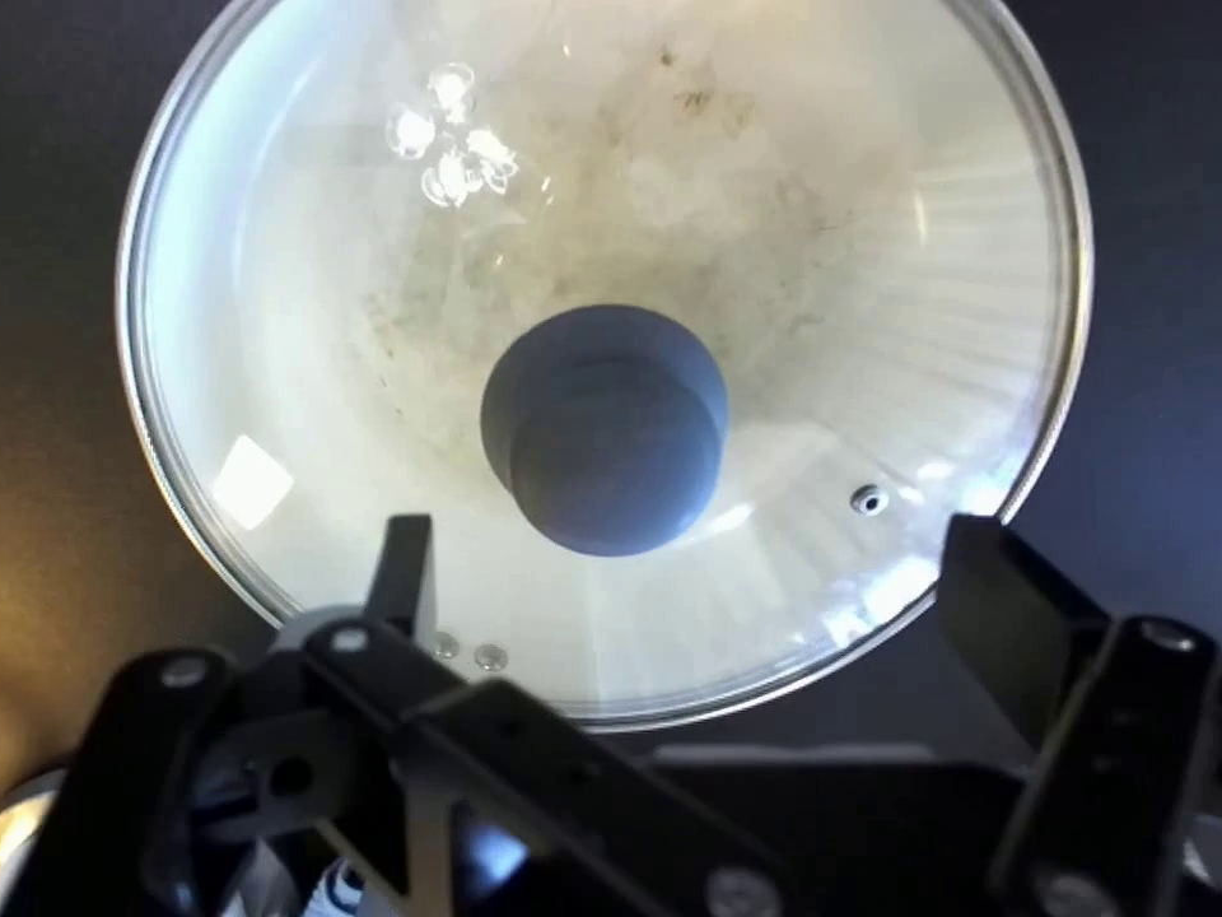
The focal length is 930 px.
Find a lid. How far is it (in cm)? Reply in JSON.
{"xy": [334, 319], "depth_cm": 33.0}
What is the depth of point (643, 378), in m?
0.222
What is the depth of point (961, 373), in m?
0.284
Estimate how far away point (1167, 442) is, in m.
0.359
